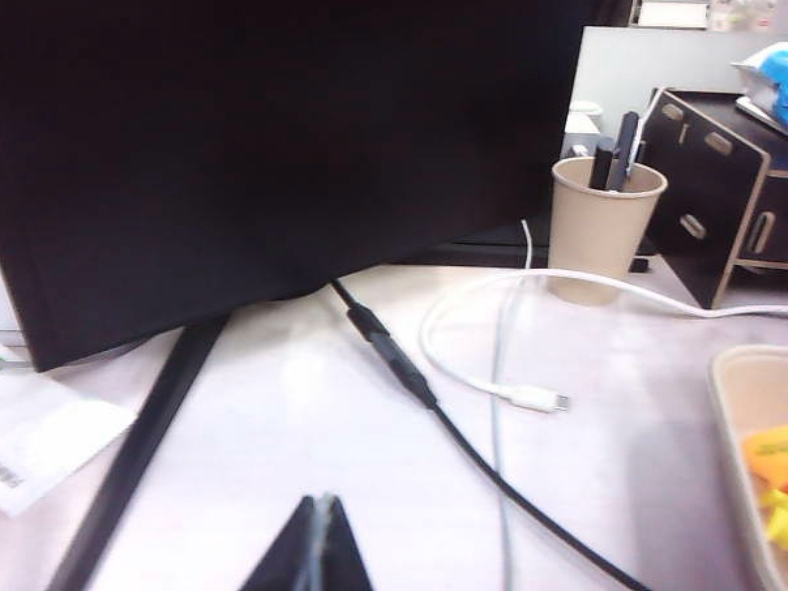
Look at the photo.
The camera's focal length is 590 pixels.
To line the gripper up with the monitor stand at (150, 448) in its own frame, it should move 112 mm left and 147 mm down.
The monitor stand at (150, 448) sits 246 mm from the gripper's fingertips.
